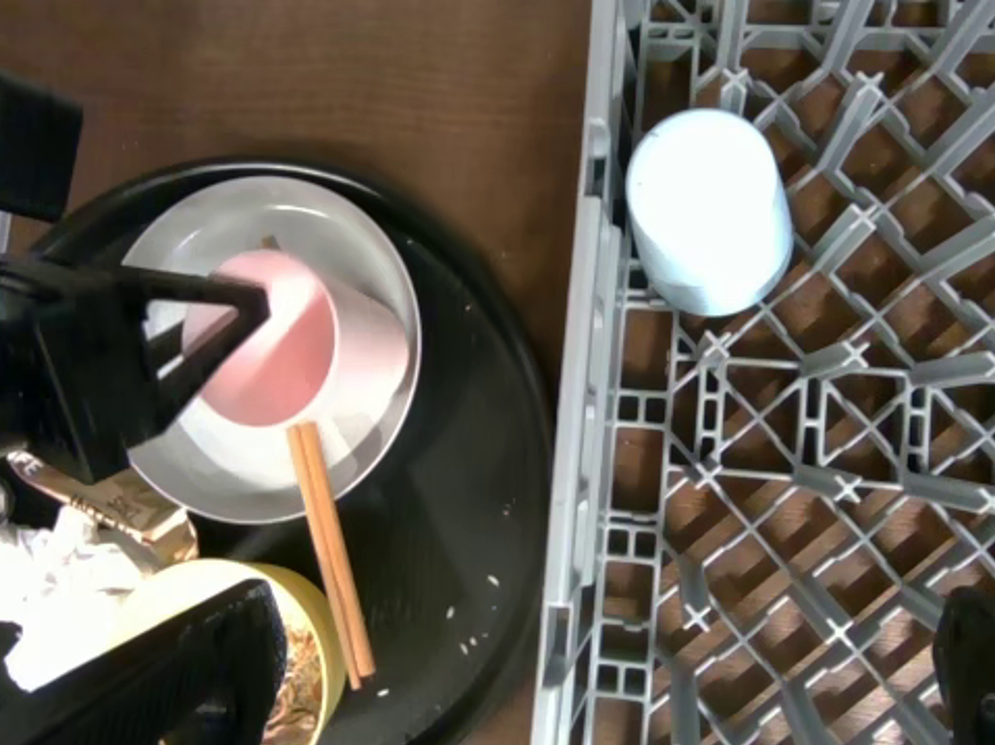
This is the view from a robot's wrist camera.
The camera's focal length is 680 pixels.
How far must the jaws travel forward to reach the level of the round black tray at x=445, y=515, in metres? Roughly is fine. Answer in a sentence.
The round black tray at x=445, y=515 lies ahead of the gripper tips, along the gripper axis, by 0.22m.
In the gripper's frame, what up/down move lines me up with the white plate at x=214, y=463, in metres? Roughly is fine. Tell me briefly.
Shift 0.13m down.
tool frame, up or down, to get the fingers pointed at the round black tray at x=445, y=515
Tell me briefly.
It's down.
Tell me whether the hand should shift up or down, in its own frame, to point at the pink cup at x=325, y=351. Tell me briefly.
The gripper should go down.
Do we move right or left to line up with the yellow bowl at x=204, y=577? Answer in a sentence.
To grasp the yellow bowl at x=204, y=577, the jaws have to slide left.
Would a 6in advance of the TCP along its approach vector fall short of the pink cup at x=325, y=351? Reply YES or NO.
YES.
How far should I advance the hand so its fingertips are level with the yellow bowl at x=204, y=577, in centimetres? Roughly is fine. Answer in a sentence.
The fingertips would draw level with the yellow bowl at x=204, y=577 after a forward move of 19cm.
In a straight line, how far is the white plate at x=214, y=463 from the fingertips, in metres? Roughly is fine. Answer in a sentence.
Measured at the fingertips, my distance to the white plate at x=214, y=463 is 0.35m.
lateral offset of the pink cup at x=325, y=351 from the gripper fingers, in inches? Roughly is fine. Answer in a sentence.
The lateral shift required before the jaws line up with the pink cup at x=325, y=351 is 5in left.
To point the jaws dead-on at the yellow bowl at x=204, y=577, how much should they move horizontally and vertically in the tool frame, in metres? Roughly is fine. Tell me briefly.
It's 0.20m left and 0.16m down.
